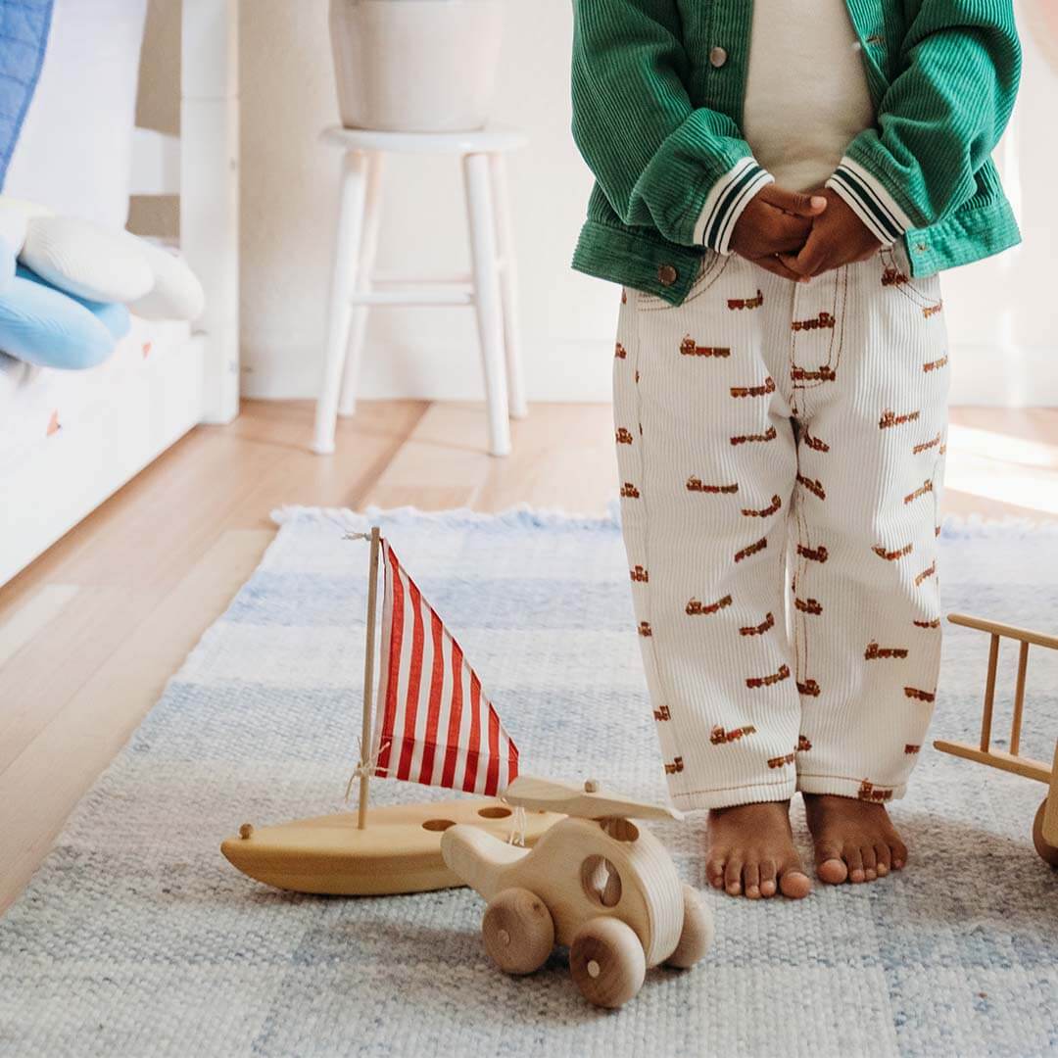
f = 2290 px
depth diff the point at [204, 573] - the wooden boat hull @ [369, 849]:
0.8 m
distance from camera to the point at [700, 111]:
1.7 m
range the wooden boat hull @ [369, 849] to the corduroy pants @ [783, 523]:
0.4 m
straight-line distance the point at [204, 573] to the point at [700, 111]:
1.0 m
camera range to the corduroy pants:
1.8 m
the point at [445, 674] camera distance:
1.7 m
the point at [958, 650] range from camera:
2.3 m
